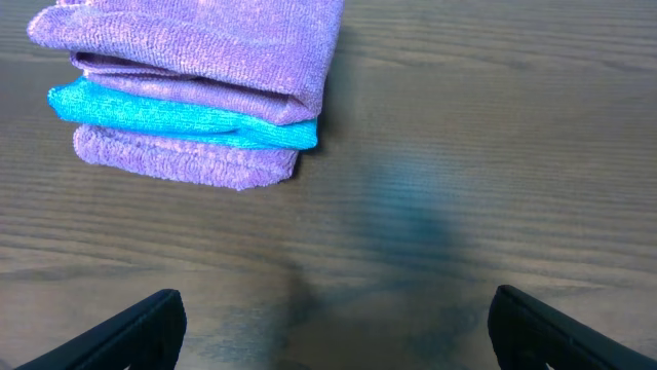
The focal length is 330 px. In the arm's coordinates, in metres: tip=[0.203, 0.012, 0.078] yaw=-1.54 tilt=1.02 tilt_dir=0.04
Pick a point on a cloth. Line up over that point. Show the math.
Cloth: pixel (242, 50)
Spot straight below the gripper: (330, 345)
Error right in the picture: about -0.043 m
Error up in the picture: about 0.120 m
Picture right, in the arm's axes = (cos(yaw), sin(yaw)) = (cos(-1.54), sin(-1.54)) = (0.031, -1.000)
Picture up, in the arm's axes = (-sin(yaw), cos(yaw)) = (1.000, 0.031)
Move = error right * picture right + error up * picture up = -0.043 * (0.031, -1.000) + 0.120 * (1.000, 0.031) = (0.119, 0.047) m
New position = tip + move = (0.203, 0.012) + (0.119, 0.047) = (0.322, 0.059) m
Distance to move = sqrt(0.119^2 + 0.047^2) = 0.128 m
Lined up before moving (within 0.02 m)? 0.128 >= 0.02, so no
